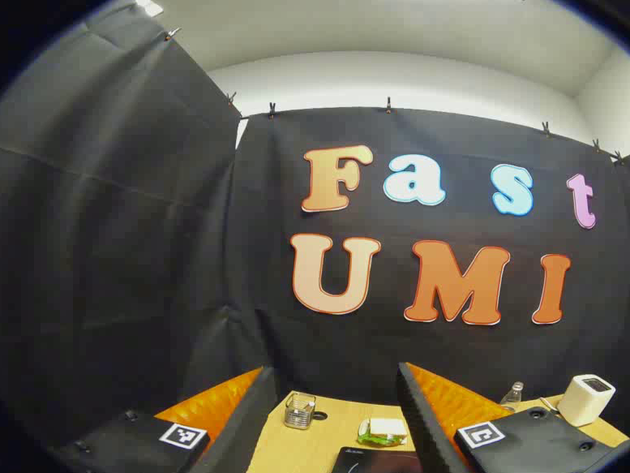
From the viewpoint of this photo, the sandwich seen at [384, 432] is 42.8 centimetres away.
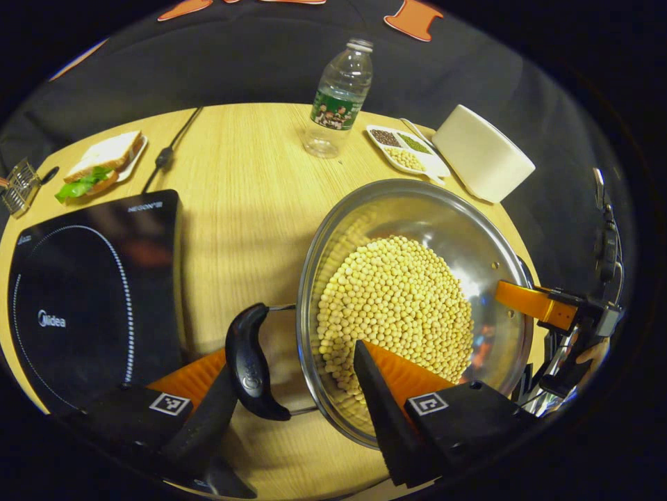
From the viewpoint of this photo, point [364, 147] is 31.9 centimetres away.
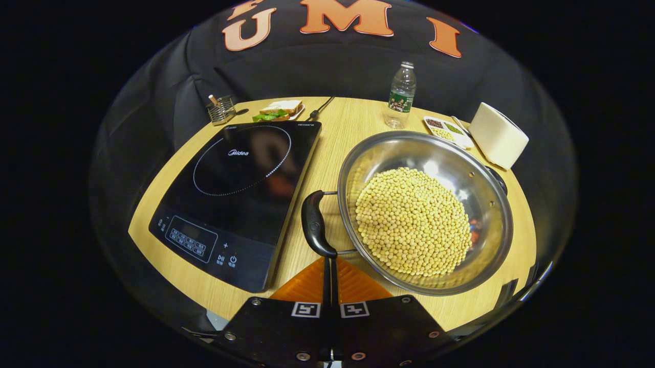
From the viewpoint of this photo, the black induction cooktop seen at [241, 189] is 20.4 centimetres away.
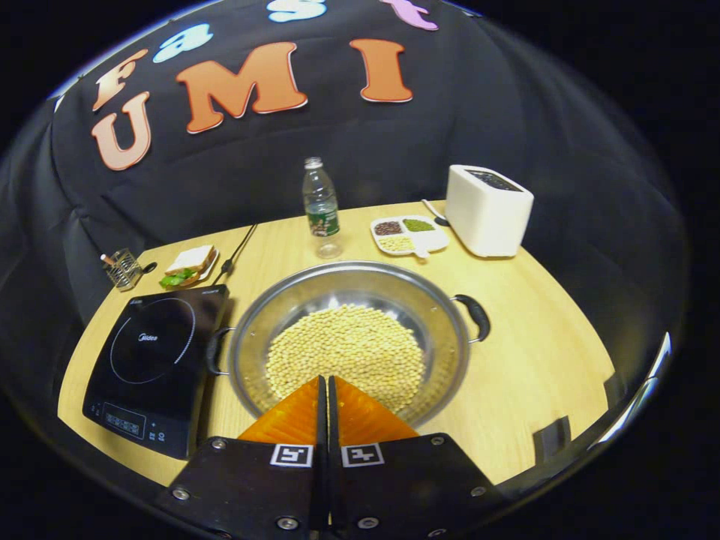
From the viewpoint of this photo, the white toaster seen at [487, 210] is 38.1 centimetres away.
